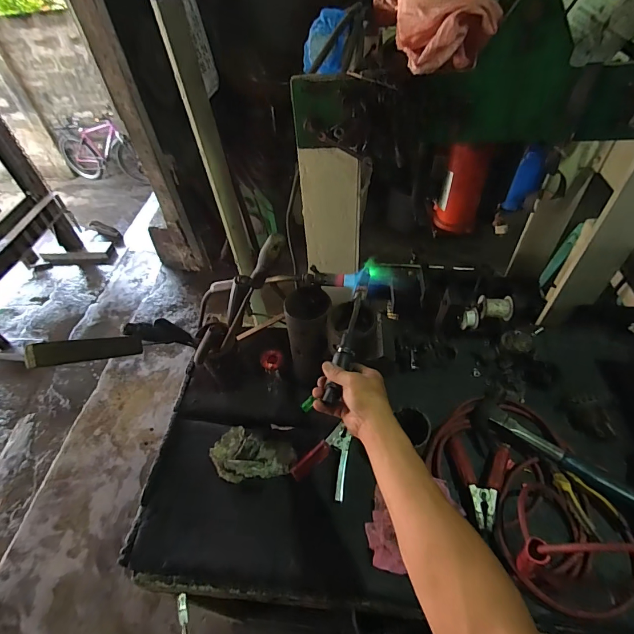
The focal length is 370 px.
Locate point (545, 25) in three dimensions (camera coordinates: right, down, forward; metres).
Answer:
(0.349, -0.444, 0.562)

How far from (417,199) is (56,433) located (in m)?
2.30

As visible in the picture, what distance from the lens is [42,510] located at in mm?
1554

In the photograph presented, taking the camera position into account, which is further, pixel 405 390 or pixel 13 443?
pixel 13 443

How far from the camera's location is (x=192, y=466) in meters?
0.74

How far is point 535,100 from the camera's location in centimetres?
64.9

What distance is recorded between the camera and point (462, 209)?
942mm

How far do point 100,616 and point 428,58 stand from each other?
1.89 m

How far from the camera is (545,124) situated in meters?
0.68

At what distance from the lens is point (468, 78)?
0.62 meters

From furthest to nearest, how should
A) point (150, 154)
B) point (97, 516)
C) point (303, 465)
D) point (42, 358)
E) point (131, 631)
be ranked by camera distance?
point (150, 154) > point (97, 516) > point (131, 631) > point (303, 465) > point (42, 358)

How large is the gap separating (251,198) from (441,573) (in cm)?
208.4

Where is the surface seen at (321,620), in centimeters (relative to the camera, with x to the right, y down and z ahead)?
(1.4, 99.4, 121.0)

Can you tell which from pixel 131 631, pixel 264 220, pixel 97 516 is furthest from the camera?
pixel 264 220

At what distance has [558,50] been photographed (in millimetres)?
588

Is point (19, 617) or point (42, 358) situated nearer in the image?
point (42, 358)

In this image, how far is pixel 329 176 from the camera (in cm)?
80.3

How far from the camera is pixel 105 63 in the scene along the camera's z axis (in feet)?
5.30

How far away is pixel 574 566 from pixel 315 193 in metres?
0.83

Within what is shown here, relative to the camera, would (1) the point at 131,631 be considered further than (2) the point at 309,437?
Yes

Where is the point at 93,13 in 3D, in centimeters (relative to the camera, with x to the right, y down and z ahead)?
(-89.1, -121.1, 147.4)

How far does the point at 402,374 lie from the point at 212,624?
3.749 feet

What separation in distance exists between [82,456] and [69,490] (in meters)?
0.14
